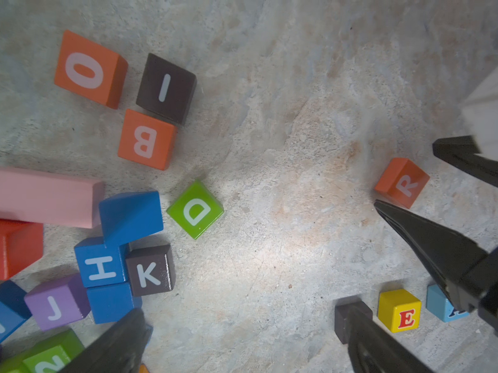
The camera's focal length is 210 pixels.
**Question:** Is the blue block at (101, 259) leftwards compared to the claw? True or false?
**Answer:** True

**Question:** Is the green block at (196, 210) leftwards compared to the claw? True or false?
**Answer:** True

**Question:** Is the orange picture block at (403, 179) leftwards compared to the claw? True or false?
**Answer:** False

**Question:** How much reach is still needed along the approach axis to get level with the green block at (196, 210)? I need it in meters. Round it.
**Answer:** Approx. 0.06 meters.

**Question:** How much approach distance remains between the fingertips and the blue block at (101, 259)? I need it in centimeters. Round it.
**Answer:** Around 5 centimeters to go.

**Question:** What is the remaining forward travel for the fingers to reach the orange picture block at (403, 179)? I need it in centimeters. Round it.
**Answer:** 10 centimeters in the pointing direction.

